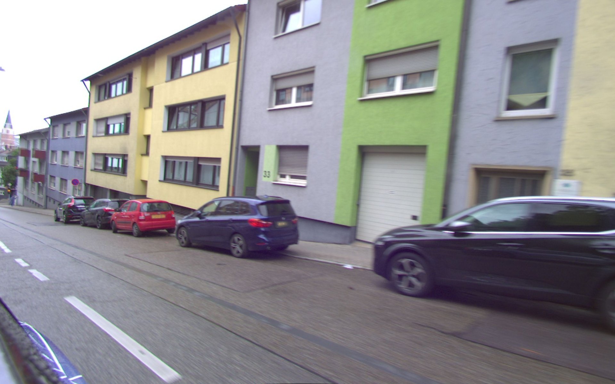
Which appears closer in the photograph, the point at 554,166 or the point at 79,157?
the point at 554,166

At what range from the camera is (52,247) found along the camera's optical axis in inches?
345

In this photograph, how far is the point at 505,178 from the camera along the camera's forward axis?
7.36m

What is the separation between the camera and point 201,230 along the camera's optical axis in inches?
374

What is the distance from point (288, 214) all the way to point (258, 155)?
6.06 meters

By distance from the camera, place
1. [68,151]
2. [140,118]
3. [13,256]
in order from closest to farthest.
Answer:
[13,256]
[140,118]
[68,151]

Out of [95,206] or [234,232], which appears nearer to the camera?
[234,232]

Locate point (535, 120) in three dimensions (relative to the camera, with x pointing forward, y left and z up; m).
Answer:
(6.80, -4.95, 1.46)

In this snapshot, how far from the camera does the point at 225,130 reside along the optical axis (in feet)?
46.0

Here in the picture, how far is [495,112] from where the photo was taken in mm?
7284

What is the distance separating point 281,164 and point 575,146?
843cm

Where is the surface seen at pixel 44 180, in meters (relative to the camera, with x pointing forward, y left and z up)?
(38.45, 31.12, 1.21)

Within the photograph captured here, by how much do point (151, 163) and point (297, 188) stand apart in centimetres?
1199

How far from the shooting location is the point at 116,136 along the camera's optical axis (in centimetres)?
2314

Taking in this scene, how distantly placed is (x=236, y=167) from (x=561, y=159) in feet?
35.0

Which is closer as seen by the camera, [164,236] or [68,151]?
[164,236]

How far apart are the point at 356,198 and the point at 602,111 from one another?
18.9 feet

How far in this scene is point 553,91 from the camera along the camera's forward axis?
6.74 metres

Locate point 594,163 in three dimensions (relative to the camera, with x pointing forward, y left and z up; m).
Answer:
(6.19, -5.65, 0.52)

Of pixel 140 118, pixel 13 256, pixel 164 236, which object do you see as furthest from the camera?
pixel 140 118

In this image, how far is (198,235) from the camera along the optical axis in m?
9.63

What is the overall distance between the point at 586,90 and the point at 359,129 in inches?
201

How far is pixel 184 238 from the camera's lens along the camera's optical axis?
10.1 metres
